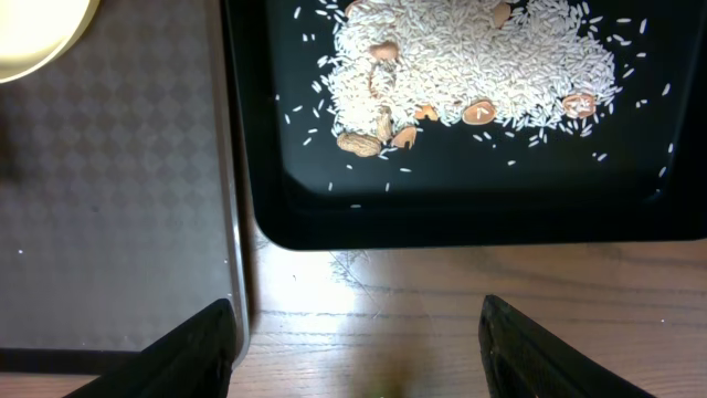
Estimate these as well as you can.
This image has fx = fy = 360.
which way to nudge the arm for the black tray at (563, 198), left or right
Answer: Right, I think.
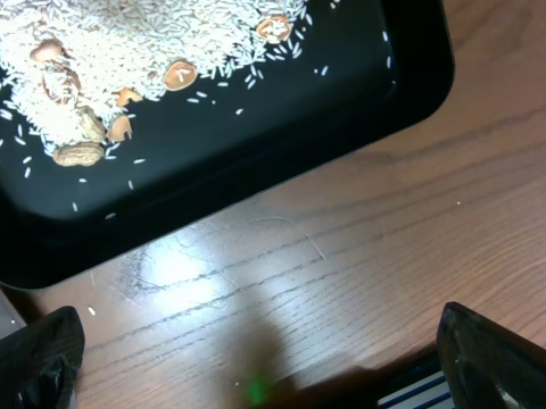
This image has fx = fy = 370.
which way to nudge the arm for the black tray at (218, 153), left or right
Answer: Left, I think.
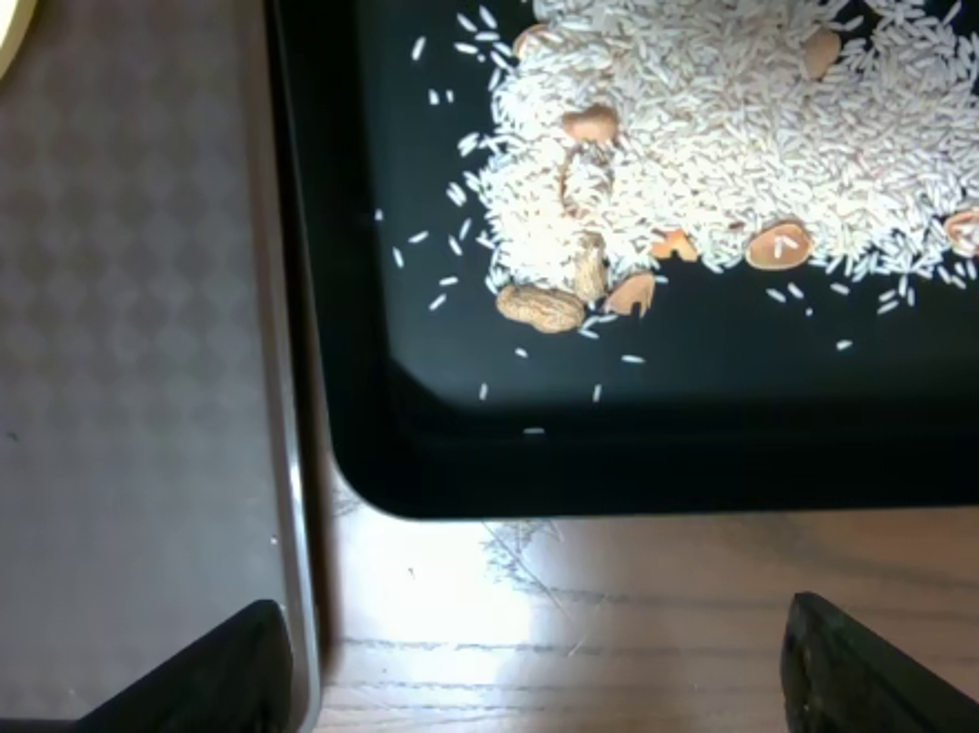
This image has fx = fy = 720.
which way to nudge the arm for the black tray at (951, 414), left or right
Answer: Right, I think.
